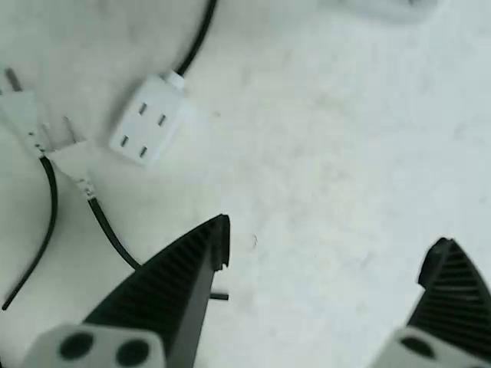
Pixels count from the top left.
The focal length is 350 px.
longest dimension the white outlet socket
(1) 29 millimetres
(2) 62 millimetres
2
How broad is the white outlet socket?
(1) 21 millimetres
(2) 33 millimetres
2
Estimate how far the plugs near column 28, row 121 lies from the white outlet socket near column 149, row 118 in the physical scene.
(1) 218 millimetres
(2) 362 millimetres
(3) 131 millimetres
(4) 79 millimetres
4
How far off is the plugs from whoever took this picture?
(1) 223 millimetres
(2) 89 millimetres
(3) 141 millimetres
(4) 56 millimetres
1
